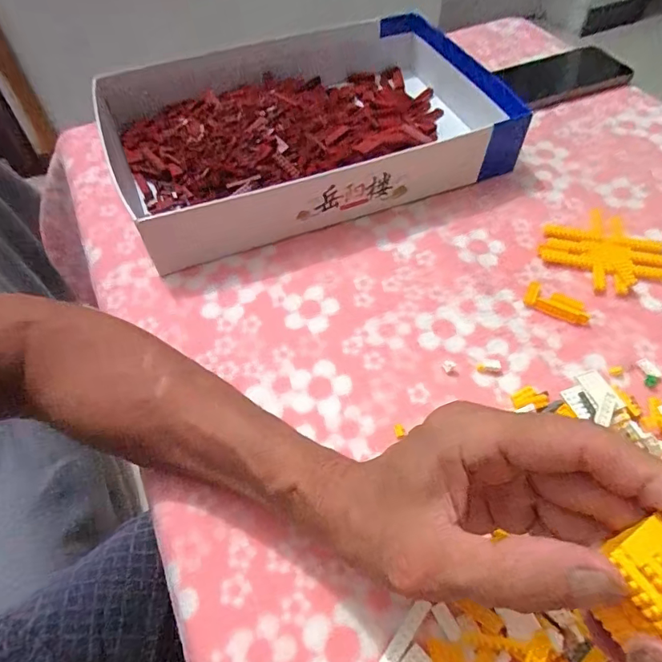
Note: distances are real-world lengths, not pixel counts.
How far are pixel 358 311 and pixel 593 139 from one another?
0.350m

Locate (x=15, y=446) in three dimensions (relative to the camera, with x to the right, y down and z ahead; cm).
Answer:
(-41.4, 15.1, 62.5)

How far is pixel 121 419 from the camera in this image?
0.261 metres

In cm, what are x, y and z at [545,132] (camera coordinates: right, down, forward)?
(22.9, -21.1, 52.4)

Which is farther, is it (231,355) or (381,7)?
(381,7)

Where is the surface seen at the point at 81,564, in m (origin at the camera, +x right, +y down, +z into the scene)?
(-0.254, 0.238, 0.480)

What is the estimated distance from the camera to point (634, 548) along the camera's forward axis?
0.490ft

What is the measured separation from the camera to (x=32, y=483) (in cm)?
62.0

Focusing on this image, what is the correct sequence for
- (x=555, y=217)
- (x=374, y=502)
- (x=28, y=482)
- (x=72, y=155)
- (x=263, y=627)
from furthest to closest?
(x=28, y=482)
(x=72, y=155)
(x=555, y=217)
(x=263, y=627)
(x=374, y=502)

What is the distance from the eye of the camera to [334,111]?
504mm

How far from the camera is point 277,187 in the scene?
1.235 feet

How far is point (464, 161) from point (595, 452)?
334mm

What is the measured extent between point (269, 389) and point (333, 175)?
177 mm

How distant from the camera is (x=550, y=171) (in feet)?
1.591

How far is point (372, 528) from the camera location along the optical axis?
0.189 meters

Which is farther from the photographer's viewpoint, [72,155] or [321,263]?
[72,155]

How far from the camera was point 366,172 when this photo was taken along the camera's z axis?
0.398 m

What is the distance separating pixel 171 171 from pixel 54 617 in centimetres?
43.5

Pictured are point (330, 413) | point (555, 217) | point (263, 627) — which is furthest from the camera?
point (555, 217)

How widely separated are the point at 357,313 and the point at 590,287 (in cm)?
19.1

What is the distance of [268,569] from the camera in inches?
10.35

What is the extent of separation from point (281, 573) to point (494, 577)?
5.71 inches

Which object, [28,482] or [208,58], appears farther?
[28,482]
